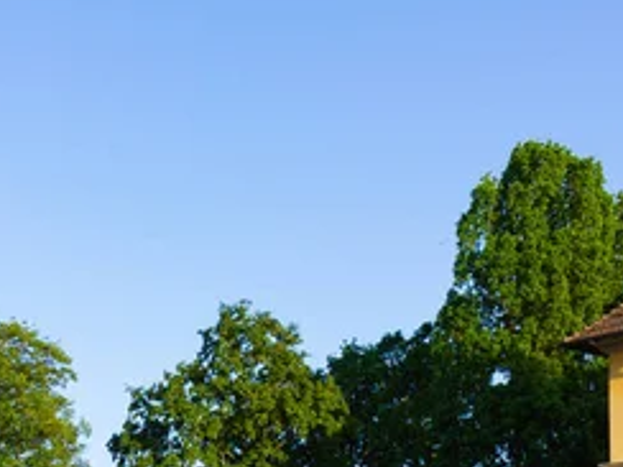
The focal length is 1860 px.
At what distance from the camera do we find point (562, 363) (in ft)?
188

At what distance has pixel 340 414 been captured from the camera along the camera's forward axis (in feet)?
213

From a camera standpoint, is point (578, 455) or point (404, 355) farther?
point (404, 355)

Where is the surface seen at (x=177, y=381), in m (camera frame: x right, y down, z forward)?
(-4.59, 5.09, 63.62)

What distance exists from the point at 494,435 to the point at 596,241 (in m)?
7.05

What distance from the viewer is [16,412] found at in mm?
71888

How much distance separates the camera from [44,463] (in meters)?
71.6

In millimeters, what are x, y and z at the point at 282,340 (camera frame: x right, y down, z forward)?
(-1013, 3720, 64509)

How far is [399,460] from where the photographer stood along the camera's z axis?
65507 mm

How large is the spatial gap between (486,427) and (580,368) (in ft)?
11.0

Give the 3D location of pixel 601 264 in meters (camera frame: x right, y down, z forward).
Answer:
(8.88, 0.96, 58.21)

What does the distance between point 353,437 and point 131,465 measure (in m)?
9.44

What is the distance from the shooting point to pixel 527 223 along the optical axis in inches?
2331

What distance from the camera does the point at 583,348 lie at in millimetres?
37228

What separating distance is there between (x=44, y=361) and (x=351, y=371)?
12.8m

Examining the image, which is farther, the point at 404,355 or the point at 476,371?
the point at 404,355

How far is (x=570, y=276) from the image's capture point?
58586mm

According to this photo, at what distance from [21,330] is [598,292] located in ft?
84.8

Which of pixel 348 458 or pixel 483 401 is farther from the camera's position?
pixel 348 458

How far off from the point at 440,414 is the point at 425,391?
5.00 m

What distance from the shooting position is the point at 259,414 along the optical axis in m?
62.5
